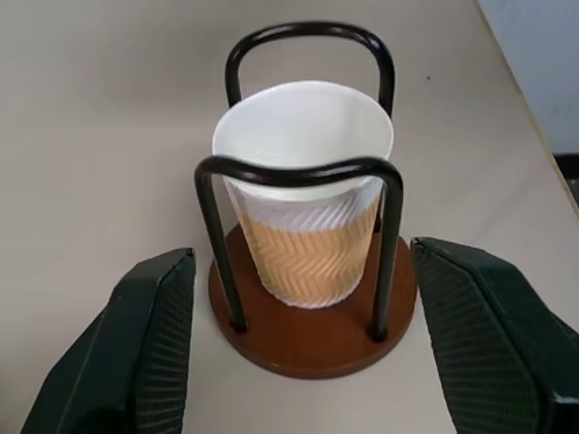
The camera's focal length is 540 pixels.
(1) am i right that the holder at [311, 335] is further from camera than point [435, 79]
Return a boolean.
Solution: False
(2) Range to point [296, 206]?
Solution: About 18.6 centimetres.
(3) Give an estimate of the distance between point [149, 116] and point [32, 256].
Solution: About 12.4 centimetres.
